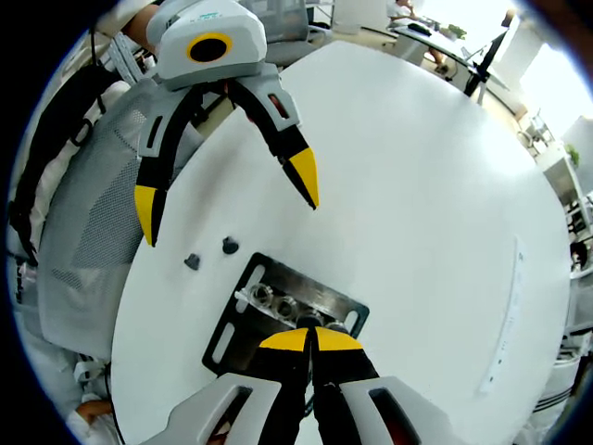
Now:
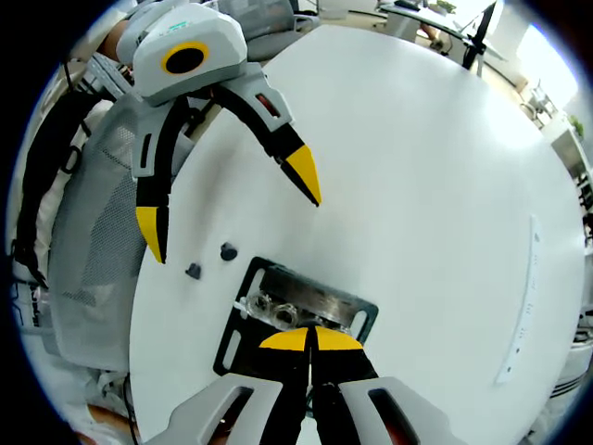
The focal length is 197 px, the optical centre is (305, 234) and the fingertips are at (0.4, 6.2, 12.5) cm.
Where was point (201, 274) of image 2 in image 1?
[200, 265]
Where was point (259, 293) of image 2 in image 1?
[260, 284]
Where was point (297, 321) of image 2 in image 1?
[296, 314]
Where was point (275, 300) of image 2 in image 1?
[276, 293]
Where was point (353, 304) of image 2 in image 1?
[349, 301]
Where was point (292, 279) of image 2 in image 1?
[291, 274]
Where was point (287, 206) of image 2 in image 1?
[286, 207]
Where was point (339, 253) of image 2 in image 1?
[335, 255]
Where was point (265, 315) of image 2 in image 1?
[264, 307]
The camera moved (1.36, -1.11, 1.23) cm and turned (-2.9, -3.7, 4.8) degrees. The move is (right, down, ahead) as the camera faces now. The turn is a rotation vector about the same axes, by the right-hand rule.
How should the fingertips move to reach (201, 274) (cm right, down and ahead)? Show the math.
Match in image 1: (200, 265)
Lens distortion: large, but it mostly cancels out here
With the camera's turn undone = (200, 265) rotated by (2.9, 3.7, -4.8) degrees = (219, 262)
Disparity in x = 219 − 201 = 18 px
Pixels from centre = 219 − 305 = -86 px
Depth = (focal length × move right − pixels from centre × move ahead) ÷ disparity = (197 × 1.36 − (-86) × 1.23) ÷ 18 = (267.92 − (-105.78)) ÷ 18 = 373.7 ÷ 18 = 20.8 cm
Right of the camera ≈ -12.4 cm
Down from the camera ≈ 4.8 cm
From the fingertips = (right, down, depth) − fingertips = (-12.4, 4.8, 20.8) − (0.4, 6.2, 12.5) = (-12.8, -1.4, 8.3) cm
Between the fingers? no
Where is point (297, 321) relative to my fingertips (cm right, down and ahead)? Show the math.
Match in image 1: (296, 314)
Lens distortion: too large to triangulate
Depth by eye ≈ 13.9 cm
Right of the camera ≈ -0.6 cm
Down from the camera ≈ 6.6 cm
From the fingertips = (right, down, depth) − fingertips = (-0.6, 6.6, 13.9) − (0.4, 6.2, 12.5) = (-1.0, 0.4, 1.4) cm
Between the fingers? maybe
